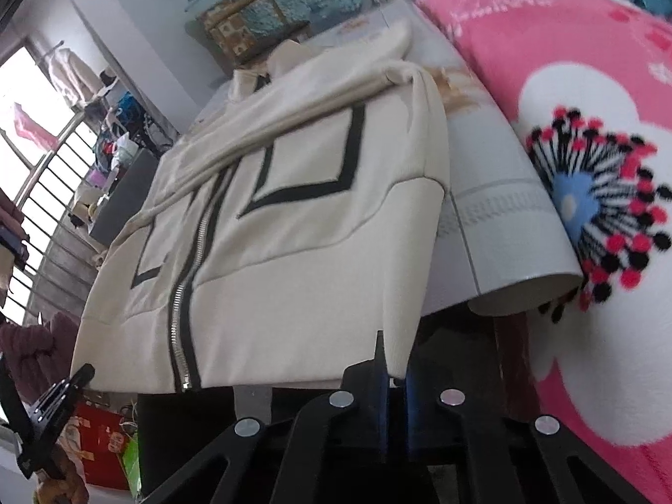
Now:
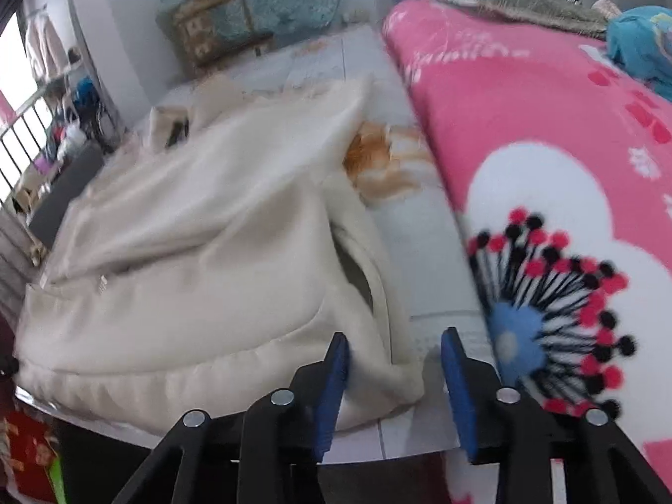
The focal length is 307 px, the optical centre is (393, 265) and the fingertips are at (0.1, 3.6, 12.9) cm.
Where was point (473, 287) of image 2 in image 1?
[534, 168]
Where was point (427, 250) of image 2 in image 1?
[491, 142]
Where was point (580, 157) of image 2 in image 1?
[606, 70]
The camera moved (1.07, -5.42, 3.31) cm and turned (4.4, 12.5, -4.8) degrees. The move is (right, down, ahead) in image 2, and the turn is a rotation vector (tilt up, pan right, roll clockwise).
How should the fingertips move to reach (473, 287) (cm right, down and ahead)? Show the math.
Same point in image 1: (534, 168)
Lens distortion: too large to triangulate
Depth by eye ≈ 16.4 cm
Right of the camera = (x - centre x) · depth / focal length = (473 - 393) · 16.4 / 307 = 4.3 cm
Down from the camera = (y - centre y) · depth / focal length = (287 - 265) · 16.4 / 307 = 1.2 cm
Offset = (right, down, depth) - fingertips = (4.3, 1.2, 16.4) - (0.1, 3.6, 12.9) = (4.2, -2.4, 3.5) cm
Between the fingers? no
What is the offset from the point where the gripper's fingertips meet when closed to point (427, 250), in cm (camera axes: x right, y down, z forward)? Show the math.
Same point in image 1: (491, 142)
Lens distortion: too large to triangulate
Depth by eye ≈ 16.9 cm
Right of the camera = (x - centre x) · depth / focal length = (427 - 393) · 16.9 / 307 = 1.9 cm
Down from the camera = (y - centre y) · depth / focal length = (250 - 265) · 16.9 / 307 = -0.8 cm
Offset = (right, down, depth) - fingertips = (1.9, -0.8, 16.9) - (0.1, 3.6, 12.9) = (1.8, -4.4, 4.0) cm
Between the fingers? no
